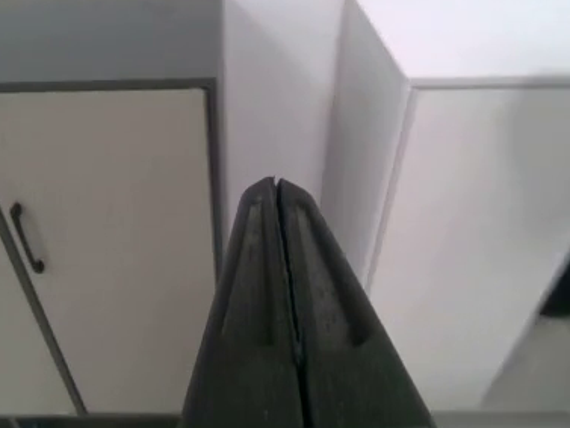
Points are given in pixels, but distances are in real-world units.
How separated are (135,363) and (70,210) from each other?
0.267 m

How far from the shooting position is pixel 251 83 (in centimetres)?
66.5

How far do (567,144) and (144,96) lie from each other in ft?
1.223

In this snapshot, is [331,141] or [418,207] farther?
[331,141]

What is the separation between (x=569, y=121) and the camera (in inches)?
18.06

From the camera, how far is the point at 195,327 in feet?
1.986

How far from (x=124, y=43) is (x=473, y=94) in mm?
307

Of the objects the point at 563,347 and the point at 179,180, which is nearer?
the point at 179,180

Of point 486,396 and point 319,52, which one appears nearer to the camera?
point 319,52

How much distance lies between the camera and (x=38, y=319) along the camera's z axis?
573 millimetres

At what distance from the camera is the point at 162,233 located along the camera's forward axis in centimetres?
49.8

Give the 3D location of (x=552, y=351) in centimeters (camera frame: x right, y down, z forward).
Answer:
(43.5, 22.6, 87.3)

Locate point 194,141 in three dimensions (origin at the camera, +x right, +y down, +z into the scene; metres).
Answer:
(-0.079, -0.063, 0.429)

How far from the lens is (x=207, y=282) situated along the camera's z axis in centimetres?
55.3

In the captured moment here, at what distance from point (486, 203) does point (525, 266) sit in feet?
0.394

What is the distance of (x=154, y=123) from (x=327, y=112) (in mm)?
336

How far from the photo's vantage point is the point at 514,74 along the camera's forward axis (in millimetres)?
427

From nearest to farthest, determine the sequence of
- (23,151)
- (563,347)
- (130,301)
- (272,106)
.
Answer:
(23,151)
(130,301)
(272,106)
(563,347)

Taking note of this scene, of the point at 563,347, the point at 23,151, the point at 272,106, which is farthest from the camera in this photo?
the point at 563,347

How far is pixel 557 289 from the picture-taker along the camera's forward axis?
0.723 meters

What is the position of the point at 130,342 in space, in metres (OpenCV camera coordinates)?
(-0.195, 0.161, 0.617)

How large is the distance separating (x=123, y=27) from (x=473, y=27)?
341 mm

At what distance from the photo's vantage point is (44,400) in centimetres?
69.2
